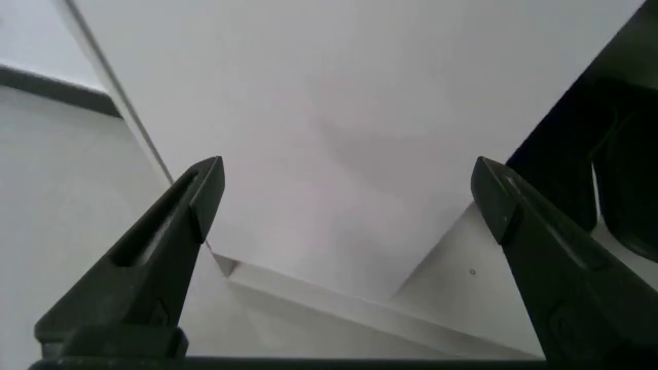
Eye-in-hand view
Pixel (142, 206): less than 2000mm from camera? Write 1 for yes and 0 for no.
1
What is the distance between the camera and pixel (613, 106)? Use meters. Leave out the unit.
0.340
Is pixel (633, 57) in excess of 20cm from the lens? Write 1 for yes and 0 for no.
1
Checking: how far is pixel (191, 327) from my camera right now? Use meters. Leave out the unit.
0.575
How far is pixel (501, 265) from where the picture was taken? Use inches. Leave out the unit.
19.6
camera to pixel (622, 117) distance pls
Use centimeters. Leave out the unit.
32.7
